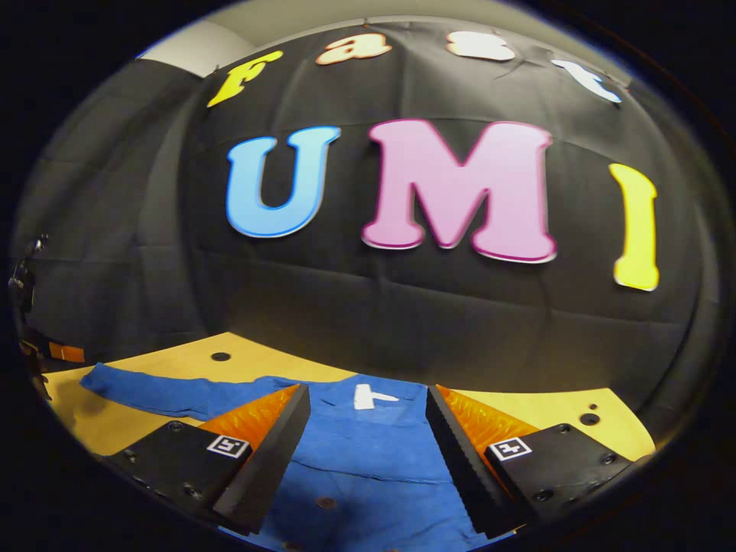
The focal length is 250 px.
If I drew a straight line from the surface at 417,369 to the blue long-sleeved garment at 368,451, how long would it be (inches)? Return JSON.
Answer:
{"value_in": 10.2}
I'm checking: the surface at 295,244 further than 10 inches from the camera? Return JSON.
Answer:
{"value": true}
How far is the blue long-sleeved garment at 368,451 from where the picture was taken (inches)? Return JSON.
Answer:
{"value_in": 9.8}
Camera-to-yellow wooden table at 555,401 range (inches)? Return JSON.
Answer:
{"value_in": 13.5}
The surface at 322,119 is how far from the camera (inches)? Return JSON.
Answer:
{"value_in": 17.9}
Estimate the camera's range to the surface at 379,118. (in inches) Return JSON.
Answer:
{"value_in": 16.4}
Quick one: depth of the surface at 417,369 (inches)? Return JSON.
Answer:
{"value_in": 18.9}
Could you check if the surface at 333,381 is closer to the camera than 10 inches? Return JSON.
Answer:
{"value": false}
